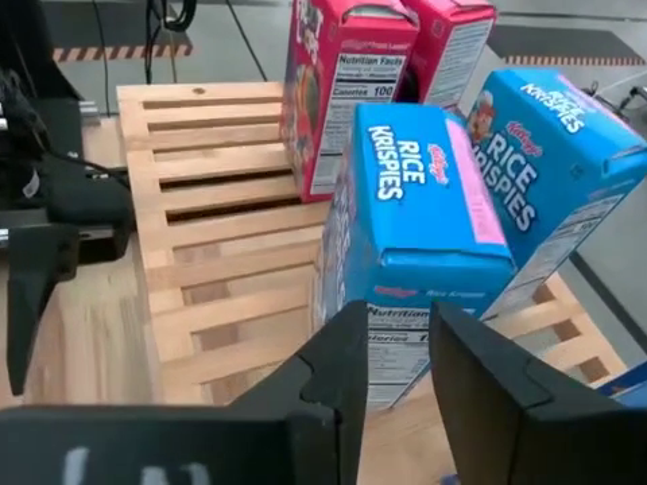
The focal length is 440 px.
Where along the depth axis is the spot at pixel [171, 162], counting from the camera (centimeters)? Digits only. 28.8
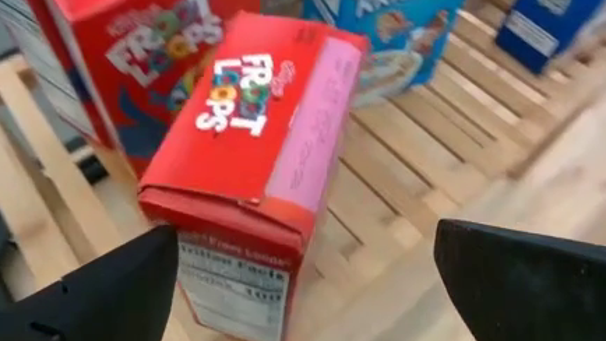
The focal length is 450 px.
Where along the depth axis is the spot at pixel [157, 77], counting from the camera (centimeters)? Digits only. 17.2
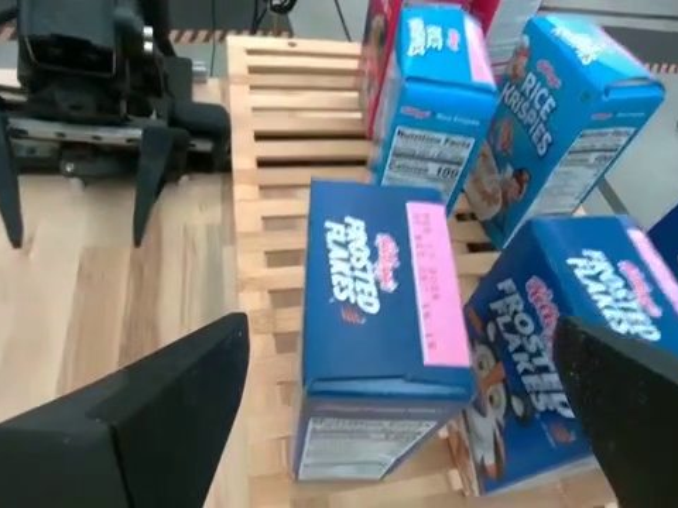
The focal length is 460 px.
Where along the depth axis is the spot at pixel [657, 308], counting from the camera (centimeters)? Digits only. 12.8
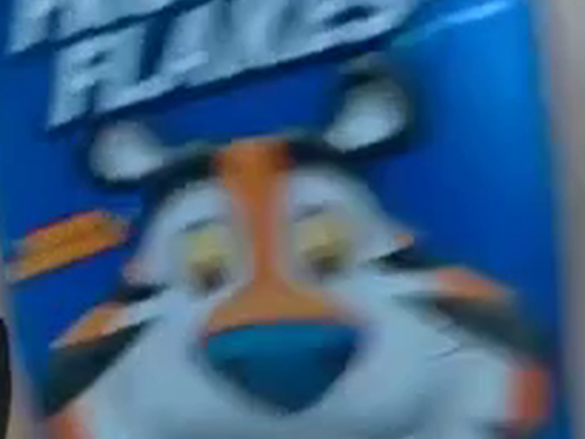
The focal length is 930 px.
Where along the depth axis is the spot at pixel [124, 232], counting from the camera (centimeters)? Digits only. 10.2
